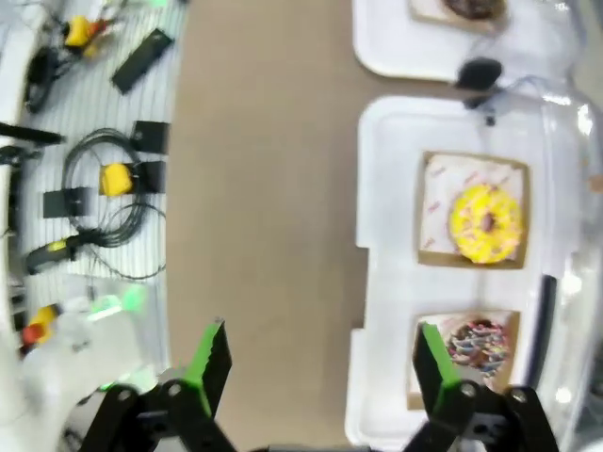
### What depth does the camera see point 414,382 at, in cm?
40.1 centimetres.

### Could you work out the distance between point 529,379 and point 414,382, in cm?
21.3 centimetres.

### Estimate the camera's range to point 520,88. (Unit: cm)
35.4 centimetres.

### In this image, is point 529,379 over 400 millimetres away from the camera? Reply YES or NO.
NO.

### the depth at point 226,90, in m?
0.421 metres.

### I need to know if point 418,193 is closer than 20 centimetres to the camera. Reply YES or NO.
NO.

